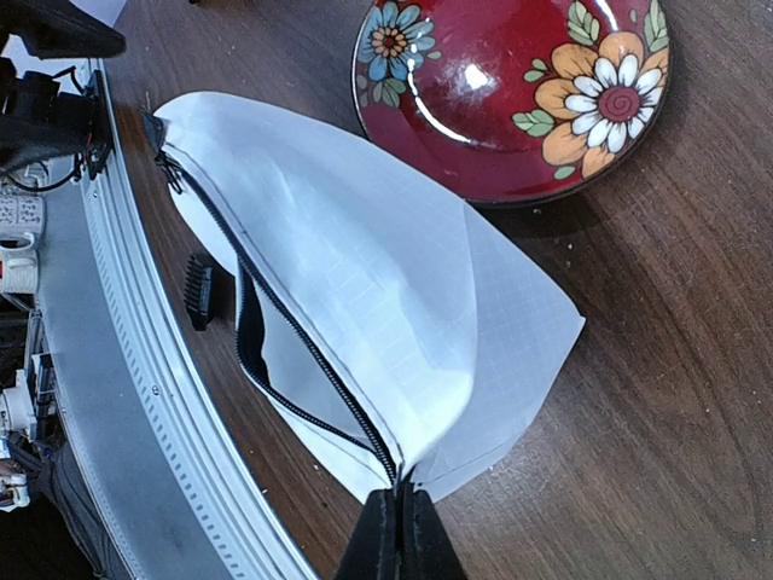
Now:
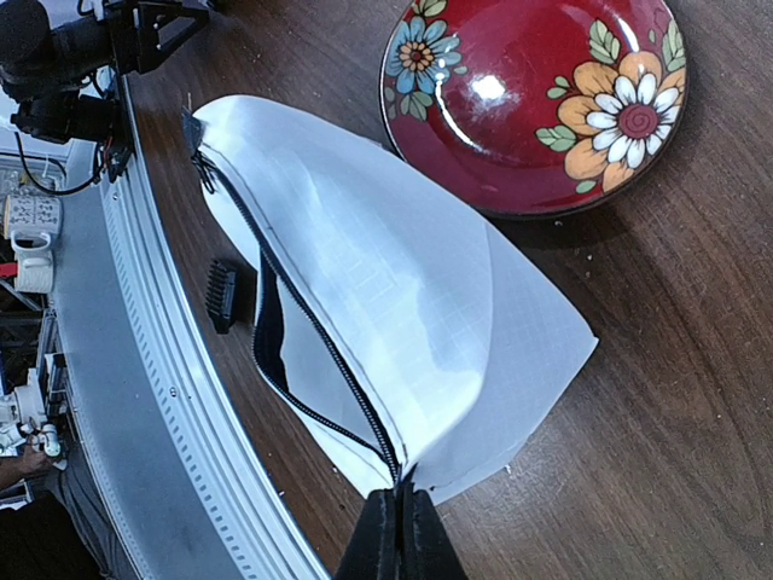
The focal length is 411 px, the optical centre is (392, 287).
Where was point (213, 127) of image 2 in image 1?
[176, 126]
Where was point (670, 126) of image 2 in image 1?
[653, 108]
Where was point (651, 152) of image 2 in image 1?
[633, 136]
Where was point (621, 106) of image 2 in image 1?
[601, 89]
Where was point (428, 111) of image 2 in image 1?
[401, 98]
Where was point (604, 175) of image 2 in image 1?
[584, 161]
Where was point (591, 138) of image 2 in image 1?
[570, 122]
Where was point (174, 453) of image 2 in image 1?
[159, 452]
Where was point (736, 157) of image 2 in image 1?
[723, 141]
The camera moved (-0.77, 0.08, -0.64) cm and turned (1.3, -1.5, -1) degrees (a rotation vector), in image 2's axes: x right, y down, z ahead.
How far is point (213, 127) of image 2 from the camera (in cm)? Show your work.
In image 1: (176, 126)
Lens distortion: too large to triangulate
Estimated depth ≈ 13.4 cm
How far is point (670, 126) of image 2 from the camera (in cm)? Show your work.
In image 1: (653, 108)
Lens distortion: too large to triangulate
Estimated depth ≈ 13.4 cm
